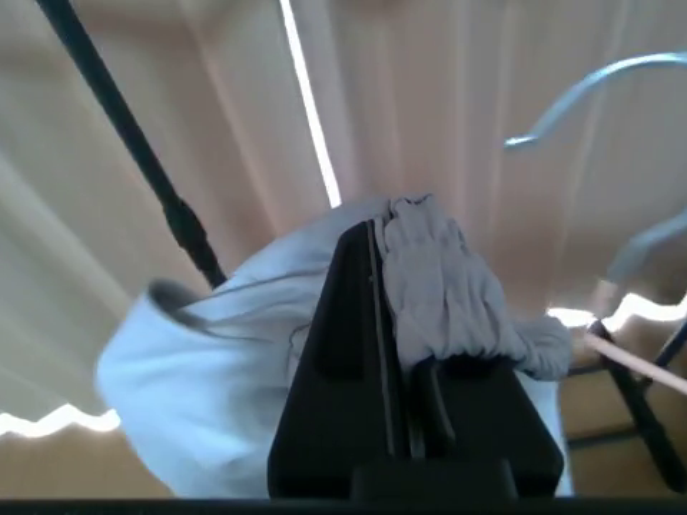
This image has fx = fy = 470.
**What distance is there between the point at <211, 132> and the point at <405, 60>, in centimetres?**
Just about 27.7 cm.

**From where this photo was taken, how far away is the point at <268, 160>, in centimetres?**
About 68.2 cm.

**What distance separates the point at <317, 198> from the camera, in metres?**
About 0.702 m from the camera.

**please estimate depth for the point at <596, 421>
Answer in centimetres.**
I'd estimate 105.0 cm.

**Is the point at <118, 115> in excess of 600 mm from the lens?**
No

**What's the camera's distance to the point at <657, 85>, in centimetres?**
65.7 cm or so.

